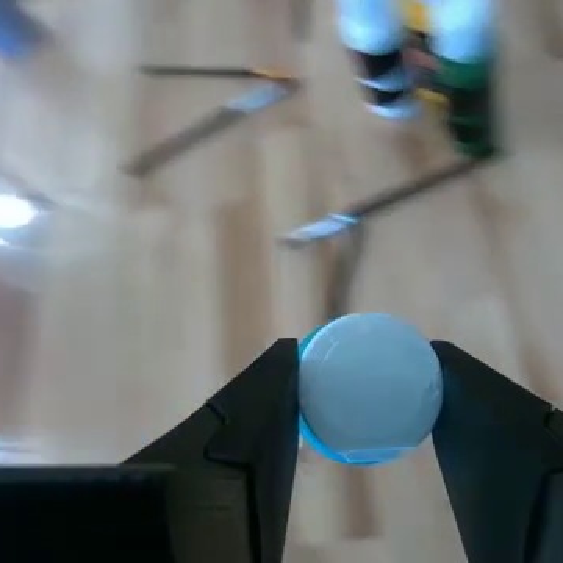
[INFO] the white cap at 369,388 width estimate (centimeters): 2.6
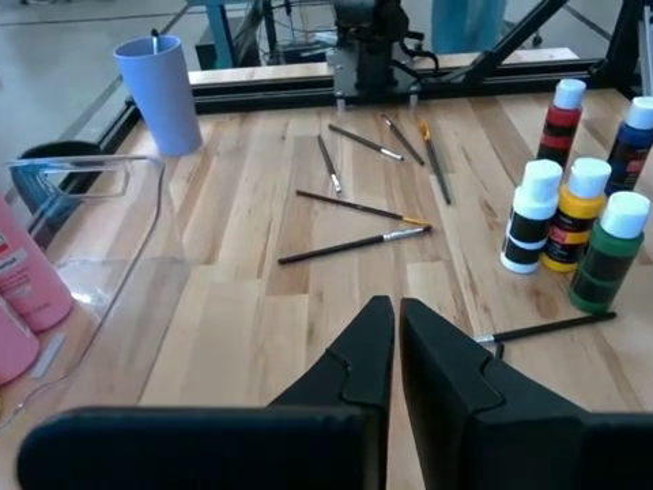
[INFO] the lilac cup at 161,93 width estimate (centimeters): 6.7
